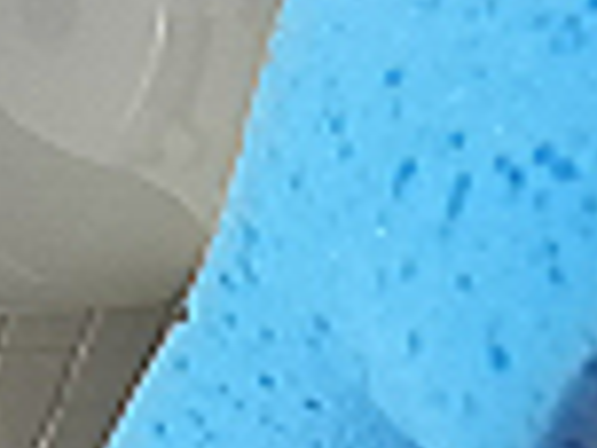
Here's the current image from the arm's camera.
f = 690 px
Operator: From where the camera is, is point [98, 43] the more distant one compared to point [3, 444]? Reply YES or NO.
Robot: NO
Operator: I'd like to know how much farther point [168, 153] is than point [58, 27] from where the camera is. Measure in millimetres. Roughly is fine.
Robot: 55 millimeters
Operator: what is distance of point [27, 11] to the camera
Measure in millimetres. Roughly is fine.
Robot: 359 millimeters
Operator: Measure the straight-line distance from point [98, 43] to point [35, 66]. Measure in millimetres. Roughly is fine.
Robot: 34 millimeters
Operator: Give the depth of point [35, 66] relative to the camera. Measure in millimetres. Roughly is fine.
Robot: 373 millimeters
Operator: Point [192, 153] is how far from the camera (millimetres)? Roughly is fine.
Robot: 428 millimeters
